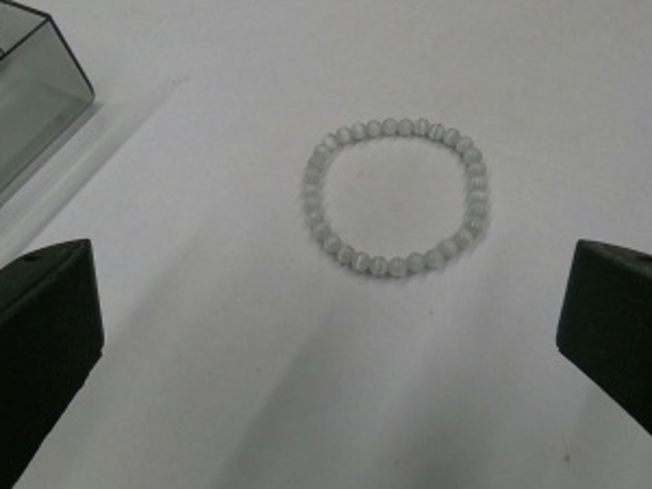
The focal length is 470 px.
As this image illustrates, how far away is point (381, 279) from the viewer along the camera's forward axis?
152 millimetres

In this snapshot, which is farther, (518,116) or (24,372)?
(518,116)

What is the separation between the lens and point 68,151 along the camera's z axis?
187 millimetres

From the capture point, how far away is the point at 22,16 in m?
0.168

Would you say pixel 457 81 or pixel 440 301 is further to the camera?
pixel 457 81

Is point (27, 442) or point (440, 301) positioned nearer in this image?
point (27, 442)

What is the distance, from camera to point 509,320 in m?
0.143

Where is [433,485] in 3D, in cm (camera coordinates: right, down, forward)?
(2.8, 6.2, 12.3)

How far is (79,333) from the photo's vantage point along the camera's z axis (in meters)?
0.080

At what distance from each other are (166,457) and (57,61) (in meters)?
0.144

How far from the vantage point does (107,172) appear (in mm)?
181

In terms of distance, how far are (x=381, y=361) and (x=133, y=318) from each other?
0.080 meters

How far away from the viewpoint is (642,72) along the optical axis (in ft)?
0.615

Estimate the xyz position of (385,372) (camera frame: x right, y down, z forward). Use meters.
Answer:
(0.017, 0.037, 0.138)

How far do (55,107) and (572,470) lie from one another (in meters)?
0.209

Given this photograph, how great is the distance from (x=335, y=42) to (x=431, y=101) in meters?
0.053

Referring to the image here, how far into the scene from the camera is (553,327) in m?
0.141
